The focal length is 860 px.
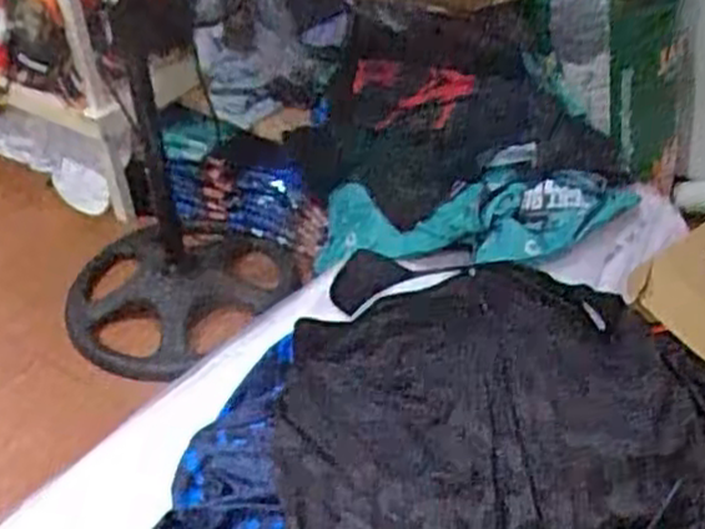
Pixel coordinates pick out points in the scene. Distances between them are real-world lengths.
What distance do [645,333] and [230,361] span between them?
0.750 meters

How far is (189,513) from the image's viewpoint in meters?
1.148

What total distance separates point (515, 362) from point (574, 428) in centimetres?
13.1

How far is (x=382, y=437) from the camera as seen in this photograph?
1189 millimetres

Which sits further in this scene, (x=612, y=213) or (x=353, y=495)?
(x=612, y=213)

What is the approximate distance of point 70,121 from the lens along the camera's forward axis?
1976mm

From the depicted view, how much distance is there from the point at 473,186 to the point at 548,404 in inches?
21.13

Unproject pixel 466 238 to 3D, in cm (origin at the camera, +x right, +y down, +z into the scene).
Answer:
(21.0, -4.7, 158.0)

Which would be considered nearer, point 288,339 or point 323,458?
point 323,458

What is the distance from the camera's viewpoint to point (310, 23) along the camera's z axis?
211.2 centimetres

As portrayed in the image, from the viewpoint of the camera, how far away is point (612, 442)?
3.673 feet

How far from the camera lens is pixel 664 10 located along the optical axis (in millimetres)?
1543

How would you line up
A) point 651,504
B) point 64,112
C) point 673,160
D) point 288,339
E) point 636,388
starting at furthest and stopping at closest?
point 64,112 → point 673,160 → point 288,339 → point 636,388 → point 651,504

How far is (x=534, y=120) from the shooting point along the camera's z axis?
160.0 centimetres

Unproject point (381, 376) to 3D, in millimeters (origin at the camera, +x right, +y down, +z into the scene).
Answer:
(42, 162, 1243)

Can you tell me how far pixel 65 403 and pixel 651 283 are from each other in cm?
113.5

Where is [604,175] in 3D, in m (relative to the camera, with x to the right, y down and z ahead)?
(0.472, -0.167, 1.590)

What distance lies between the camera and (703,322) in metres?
1.308

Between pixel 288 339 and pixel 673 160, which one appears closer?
pixel 288 339

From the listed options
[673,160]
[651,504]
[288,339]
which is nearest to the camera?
[651,504]

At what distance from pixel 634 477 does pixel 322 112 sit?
1.052 meters

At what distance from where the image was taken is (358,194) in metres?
1.778

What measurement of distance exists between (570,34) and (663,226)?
1.293 feet
